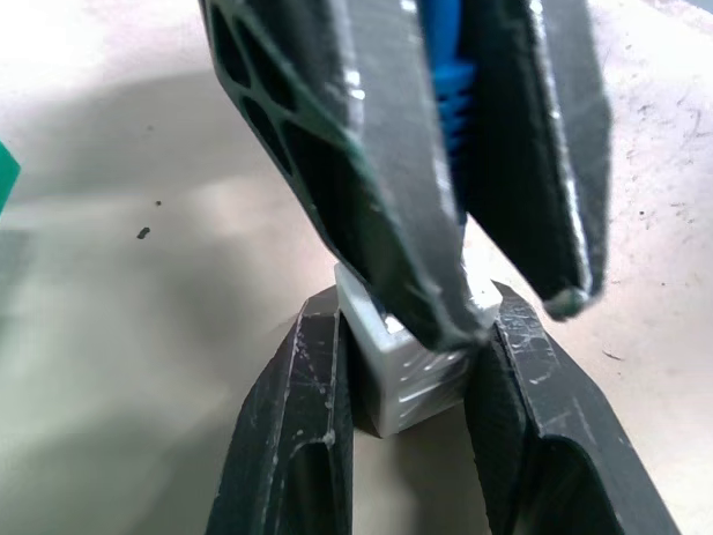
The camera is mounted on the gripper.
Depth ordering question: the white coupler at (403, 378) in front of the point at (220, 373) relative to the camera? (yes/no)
Yes.
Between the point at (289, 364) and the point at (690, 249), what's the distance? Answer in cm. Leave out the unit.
10.5
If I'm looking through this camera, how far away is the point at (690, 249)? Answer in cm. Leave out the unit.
11.2
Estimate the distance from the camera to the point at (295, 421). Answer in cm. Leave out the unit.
6.0
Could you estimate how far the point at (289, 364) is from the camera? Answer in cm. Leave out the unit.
6.8
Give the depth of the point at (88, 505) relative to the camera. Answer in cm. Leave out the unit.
8.0
